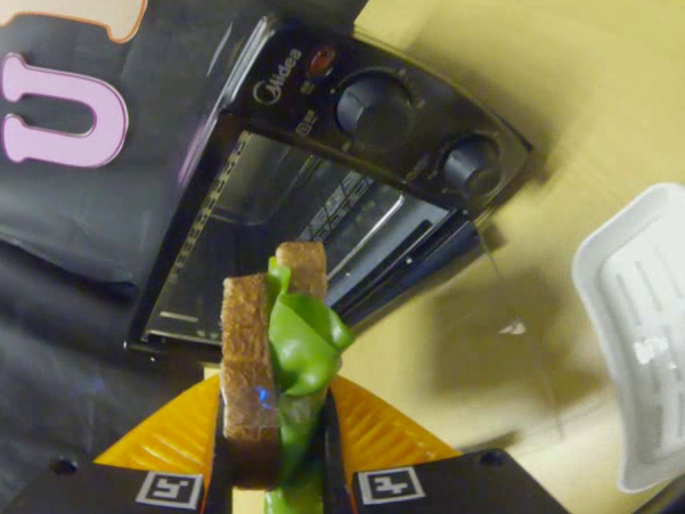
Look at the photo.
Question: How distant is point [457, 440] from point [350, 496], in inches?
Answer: Around 7.8in.

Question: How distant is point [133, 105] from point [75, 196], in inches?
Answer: Around 13.0in.

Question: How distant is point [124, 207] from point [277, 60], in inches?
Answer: Around 31.6in.

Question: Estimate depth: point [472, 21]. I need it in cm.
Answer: 30.0cm or so.

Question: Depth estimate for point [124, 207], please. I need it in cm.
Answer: About 76.4cm from the camera.

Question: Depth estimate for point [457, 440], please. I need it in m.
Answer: Approximately 0.226m.

